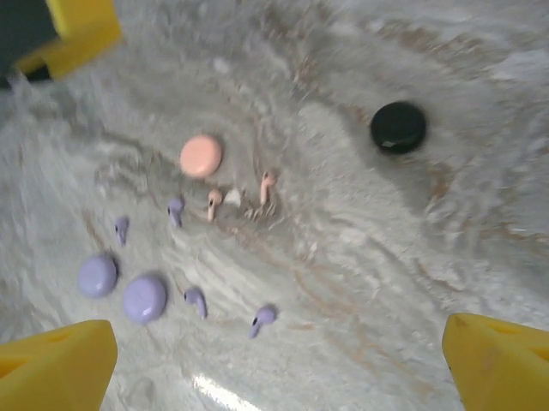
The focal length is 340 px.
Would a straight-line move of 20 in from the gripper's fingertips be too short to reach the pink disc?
no

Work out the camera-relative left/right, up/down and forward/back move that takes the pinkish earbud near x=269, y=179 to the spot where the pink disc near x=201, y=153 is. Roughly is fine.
left: 3 in, up: 1 in and forward: 1 in

